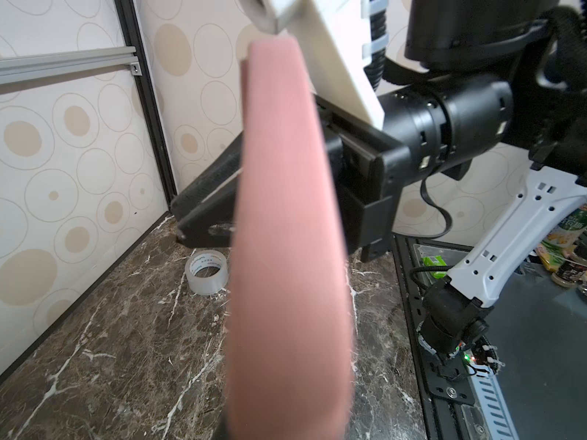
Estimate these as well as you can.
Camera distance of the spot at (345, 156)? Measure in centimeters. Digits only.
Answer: 11.9
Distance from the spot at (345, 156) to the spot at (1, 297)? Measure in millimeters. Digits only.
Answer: 648
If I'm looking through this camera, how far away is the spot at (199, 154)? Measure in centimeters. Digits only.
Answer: 74.0
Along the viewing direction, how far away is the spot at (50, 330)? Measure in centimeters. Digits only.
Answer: 47.3
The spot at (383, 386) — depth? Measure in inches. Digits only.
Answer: 17.4
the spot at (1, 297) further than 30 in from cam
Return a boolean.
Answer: false
